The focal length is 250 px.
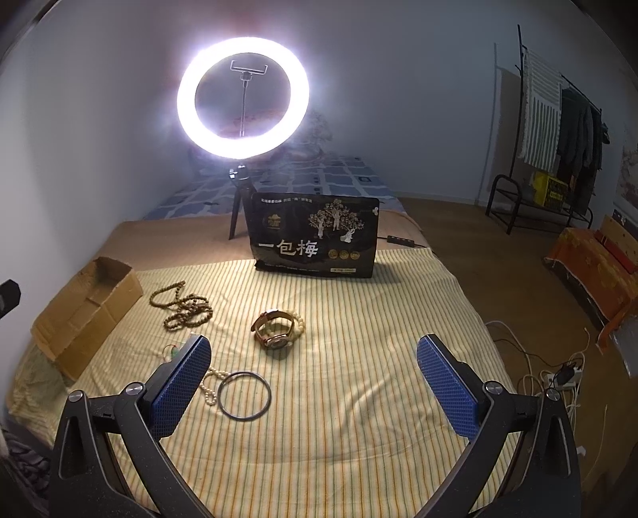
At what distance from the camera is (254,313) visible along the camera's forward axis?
38.3 cm

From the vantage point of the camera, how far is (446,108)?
4.376 feet

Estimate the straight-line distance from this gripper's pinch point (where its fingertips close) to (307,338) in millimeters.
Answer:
230

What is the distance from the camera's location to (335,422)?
0.241 m

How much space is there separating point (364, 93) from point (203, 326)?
164.7 cm

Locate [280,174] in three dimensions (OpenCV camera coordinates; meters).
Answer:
(-0.163, -0.442, 1.133)

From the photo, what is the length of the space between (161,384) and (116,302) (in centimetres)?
40.0

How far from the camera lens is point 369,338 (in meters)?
0.346

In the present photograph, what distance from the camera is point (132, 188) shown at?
0.710 m

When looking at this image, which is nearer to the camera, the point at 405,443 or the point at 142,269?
the point at 405,443

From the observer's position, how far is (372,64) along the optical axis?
3.896ft

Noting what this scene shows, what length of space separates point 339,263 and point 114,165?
2.698ft

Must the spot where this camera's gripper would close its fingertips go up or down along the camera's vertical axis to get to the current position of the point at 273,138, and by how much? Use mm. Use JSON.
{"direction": "up", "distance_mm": 287}

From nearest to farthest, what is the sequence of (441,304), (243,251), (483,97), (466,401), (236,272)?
1. (466,401)
2. (441,304)
3. (236,272)
4. (243,251)
5. (483,97)

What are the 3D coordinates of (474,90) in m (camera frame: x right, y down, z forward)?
(1.227, -1.335, 1.212)

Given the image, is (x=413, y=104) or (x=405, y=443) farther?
(x=413, y=104)

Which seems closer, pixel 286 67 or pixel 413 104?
pixel 286 67

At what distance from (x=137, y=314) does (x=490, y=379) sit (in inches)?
23.84

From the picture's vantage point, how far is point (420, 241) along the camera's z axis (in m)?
0.587

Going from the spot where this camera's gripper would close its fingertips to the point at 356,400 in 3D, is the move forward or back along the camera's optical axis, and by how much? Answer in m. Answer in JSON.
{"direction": "forward", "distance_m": 0.136}

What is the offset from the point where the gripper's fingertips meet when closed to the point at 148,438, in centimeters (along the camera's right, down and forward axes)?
(-4.5, 1.0, -8.8)

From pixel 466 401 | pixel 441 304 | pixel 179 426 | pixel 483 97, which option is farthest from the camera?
pixel 483 97

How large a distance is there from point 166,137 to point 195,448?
3.892 feet

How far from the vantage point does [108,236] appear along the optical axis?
1.976 ft

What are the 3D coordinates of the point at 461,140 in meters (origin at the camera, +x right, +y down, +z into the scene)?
(1.149, -0.971, 1.470)

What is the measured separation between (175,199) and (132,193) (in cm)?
23.5

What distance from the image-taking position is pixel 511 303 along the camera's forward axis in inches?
32.97
